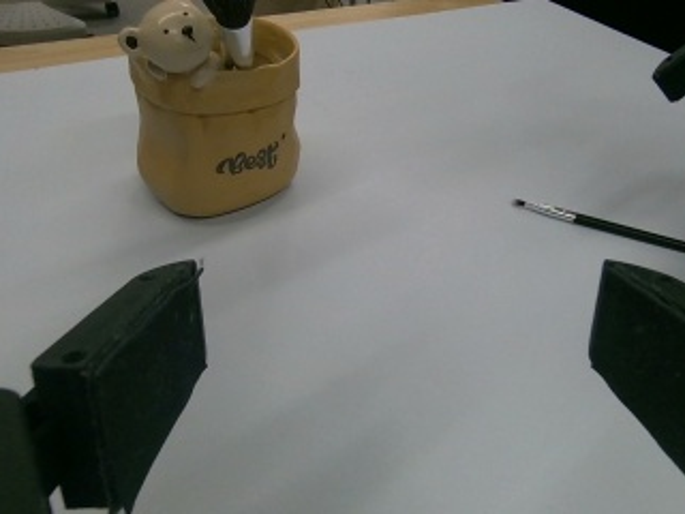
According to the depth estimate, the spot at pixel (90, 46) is 412 mm from the camera.
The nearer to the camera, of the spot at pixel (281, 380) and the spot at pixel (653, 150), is the spot at pixel (281, 380).
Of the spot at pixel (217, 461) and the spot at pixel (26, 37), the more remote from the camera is the spot at pixel (26, 37).
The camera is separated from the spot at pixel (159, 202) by 251 mm.
